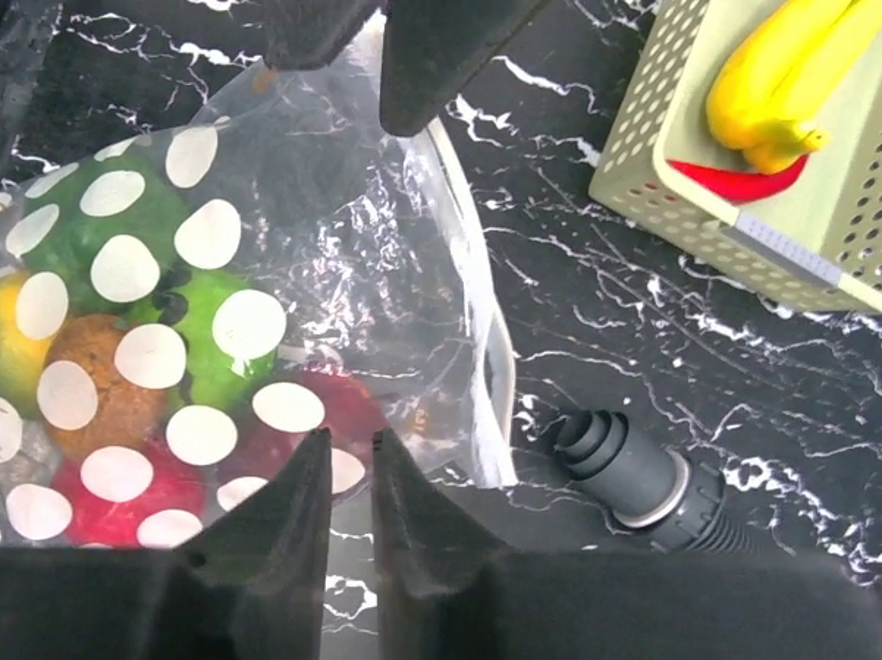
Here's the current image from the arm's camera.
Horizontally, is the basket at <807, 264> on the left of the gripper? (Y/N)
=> N.
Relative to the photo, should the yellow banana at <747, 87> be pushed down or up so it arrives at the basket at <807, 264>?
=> down
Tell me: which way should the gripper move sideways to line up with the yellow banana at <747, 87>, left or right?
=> right
